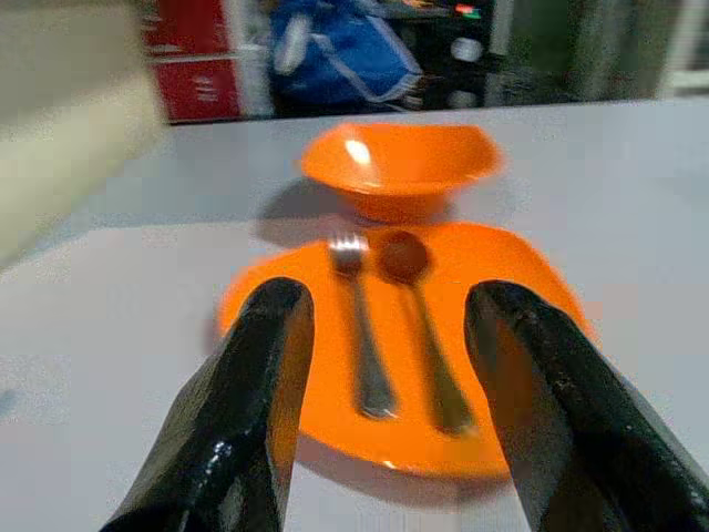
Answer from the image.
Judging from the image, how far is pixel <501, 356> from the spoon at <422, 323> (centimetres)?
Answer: Pixel <501, 356> and the spoon at <422, 323> are 19.7 cm apart.
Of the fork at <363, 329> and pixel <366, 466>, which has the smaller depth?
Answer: Between pixel <366, 466> and the fork at <363, 329>, the nearer to the camera turns out to be pixel <366, 466>.
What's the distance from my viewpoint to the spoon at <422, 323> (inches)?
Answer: Looking through the camera, the spoon at <422, 323> is about 11.0 in away.
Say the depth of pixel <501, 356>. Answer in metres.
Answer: Pixel <501, 356> lies at roughly 0.085 m from the camera.
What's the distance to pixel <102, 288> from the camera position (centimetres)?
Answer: From the lens, pixel <102, 288> is about 34.5 cm away.
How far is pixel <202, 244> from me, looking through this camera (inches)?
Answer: Seen from the camera, pixel <202, 244> lies at a depth of 15.6 in.
